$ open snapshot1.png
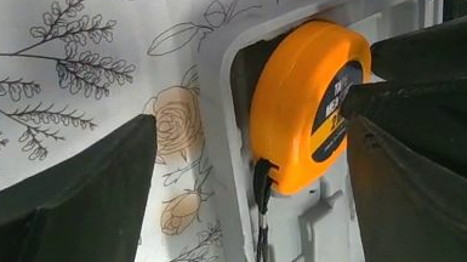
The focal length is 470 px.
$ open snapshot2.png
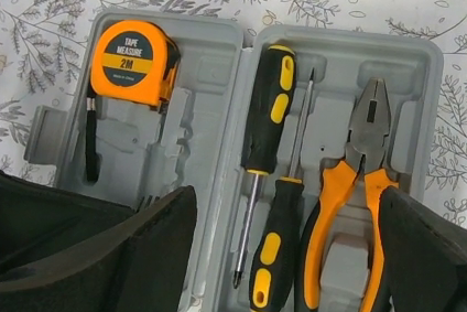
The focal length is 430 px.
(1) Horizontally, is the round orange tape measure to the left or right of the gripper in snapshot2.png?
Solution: left
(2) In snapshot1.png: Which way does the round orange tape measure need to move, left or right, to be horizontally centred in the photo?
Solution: left
